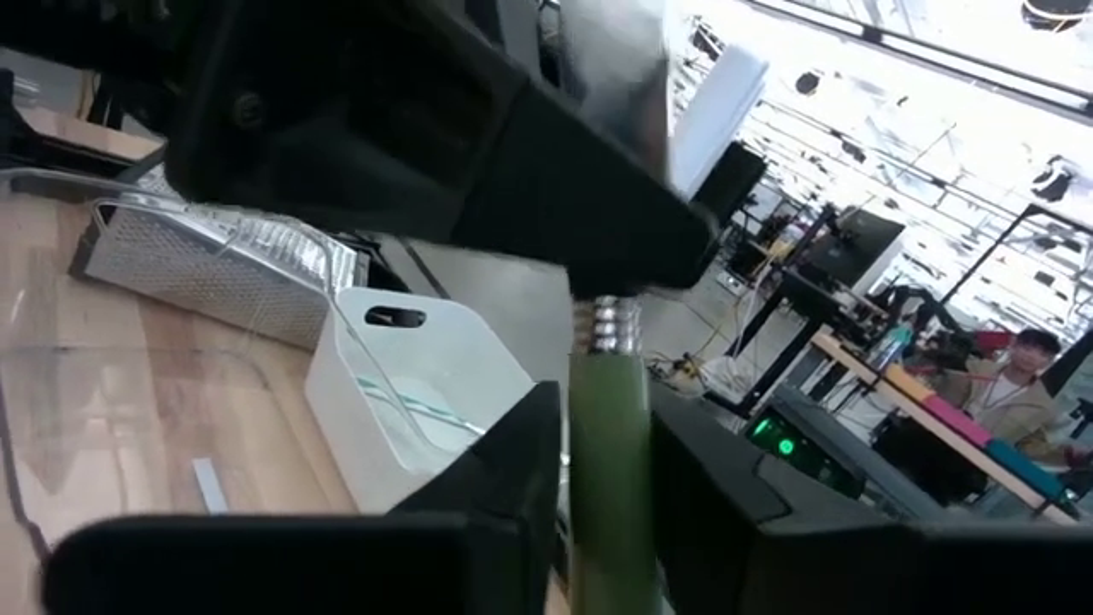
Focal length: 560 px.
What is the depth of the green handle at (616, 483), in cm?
8.4
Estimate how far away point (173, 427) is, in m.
0.325
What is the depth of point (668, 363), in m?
3.762
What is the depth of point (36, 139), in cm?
44.7
